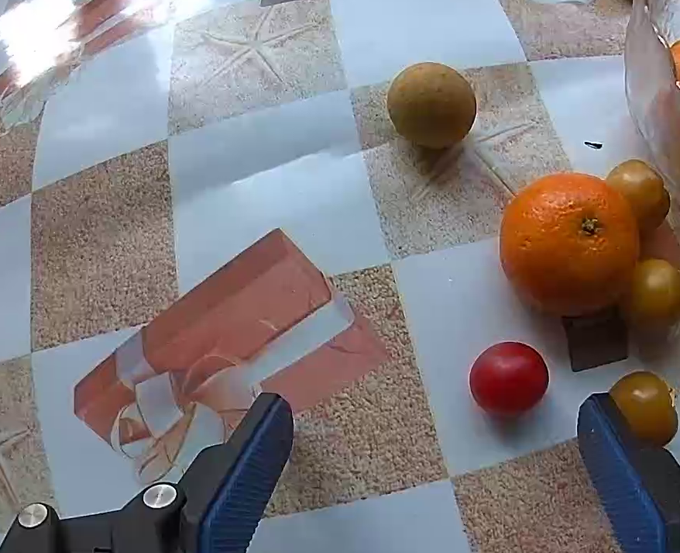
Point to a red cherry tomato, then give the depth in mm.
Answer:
(506,378), 111 mm

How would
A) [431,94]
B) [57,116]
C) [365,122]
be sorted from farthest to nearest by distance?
[57,116] → [365,122] → [431,94]

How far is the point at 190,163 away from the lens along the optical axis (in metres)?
0.156

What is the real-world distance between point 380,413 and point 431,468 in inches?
0.81

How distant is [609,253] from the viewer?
102 mm

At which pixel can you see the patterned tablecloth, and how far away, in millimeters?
[120, 131], 164 millimeters

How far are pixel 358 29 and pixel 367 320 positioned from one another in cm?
10.8

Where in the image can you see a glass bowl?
[657, 108]

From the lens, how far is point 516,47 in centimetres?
15.4

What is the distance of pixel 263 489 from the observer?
0.098 metres

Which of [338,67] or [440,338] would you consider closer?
[440,338]

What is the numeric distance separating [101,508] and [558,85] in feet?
0.698

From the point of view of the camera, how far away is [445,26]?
0.159 metres

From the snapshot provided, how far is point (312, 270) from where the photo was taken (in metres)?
0.141

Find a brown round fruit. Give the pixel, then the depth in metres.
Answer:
(431, 105), 0.128 metres

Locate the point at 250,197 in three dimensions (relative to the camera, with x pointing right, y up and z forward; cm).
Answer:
(-2.9, 2.5, 14.9)

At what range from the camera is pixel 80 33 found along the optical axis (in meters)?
0.186

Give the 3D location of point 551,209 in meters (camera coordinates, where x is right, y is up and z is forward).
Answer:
(0.051, 0.017, 0.107)

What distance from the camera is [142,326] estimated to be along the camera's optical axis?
0.143 m

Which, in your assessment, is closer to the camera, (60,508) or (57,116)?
(60,508)

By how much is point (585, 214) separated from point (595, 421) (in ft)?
0.163
